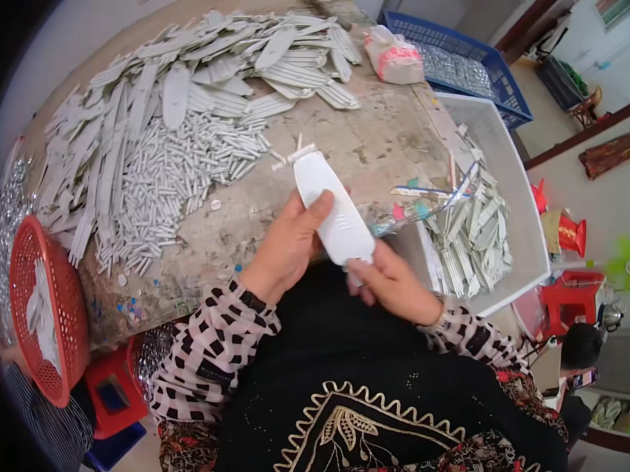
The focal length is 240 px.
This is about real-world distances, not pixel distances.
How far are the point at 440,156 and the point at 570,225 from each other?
157.5cm

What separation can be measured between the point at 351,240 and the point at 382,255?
4.3 centimetres

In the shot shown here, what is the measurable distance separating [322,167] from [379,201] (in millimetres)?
156

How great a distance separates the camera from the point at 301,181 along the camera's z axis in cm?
26.7

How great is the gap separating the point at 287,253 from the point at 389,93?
1.345 feet

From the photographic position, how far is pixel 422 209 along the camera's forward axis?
0.38 meters

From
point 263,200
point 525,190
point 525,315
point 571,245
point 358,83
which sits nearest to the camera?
point 263,200

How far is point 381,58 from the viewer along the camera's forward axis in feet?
1.24

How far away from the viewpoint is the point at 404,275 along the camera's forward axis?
0.873ft

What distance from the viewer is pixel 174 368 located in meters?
0.21

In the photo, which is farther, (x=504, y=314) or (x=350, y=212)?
(x=504, y=314)

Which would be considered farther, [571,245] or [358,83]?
[571,245]

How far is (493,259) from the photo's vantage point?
783 millimetres

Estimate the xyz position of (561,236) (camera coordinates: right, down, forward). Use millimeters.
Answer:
(1665, -2, 1003)

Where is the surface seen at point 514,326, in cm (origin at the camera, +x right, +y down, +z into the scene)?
(130.4, 62.2, 112.1)

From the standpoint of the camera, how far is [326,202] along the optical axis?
9.78 inches

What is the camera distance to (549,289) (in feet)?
3.61

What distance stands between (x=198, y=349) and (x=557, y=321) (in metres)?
2.02

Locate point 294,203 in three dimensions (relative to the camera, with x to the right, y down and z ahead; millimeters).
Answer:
(-23, -36, 270)

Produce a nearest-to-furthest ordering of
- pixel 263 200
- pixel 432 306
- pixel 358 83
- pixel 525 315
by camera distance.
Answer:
pixel 432 306, pixel 263 200, pixel 358 83, pixel 525 315

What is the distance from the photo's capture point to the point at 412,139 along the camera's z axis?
1.343 ft

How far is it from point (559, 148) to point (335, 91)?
193.2 centimetres
